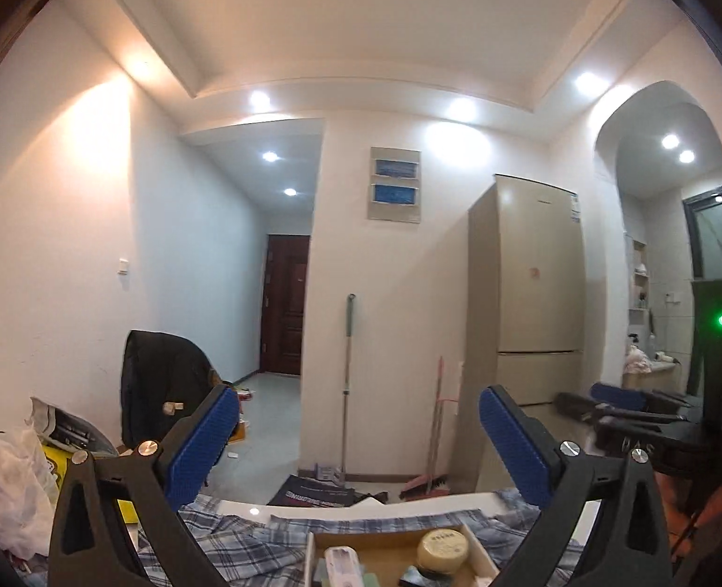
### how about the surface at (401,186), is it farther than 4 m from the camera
no

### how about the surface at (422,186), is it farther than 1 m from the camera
yes

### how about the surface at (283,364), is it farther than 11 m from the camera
no

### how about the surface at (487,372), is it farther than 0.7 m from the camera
yes

